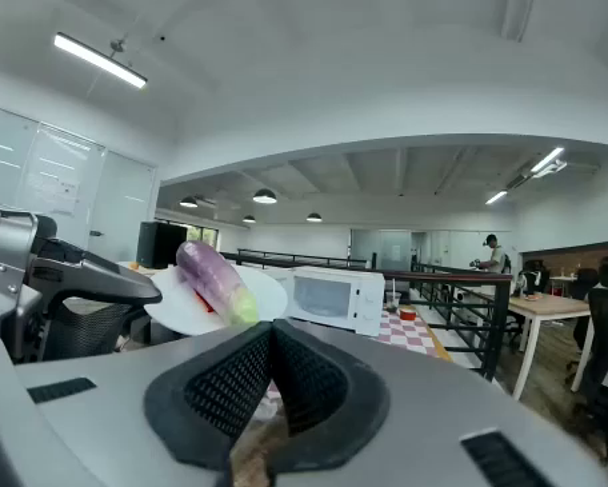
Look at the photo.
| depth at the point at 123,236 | 8.3 ft |
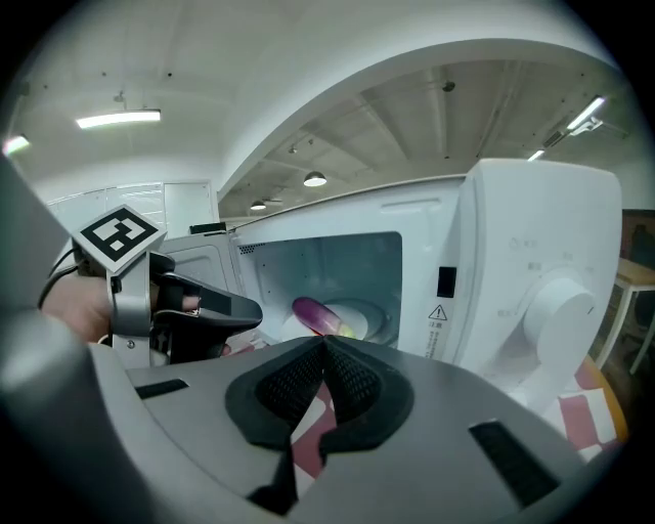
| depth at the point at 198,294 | 0.4 ft |
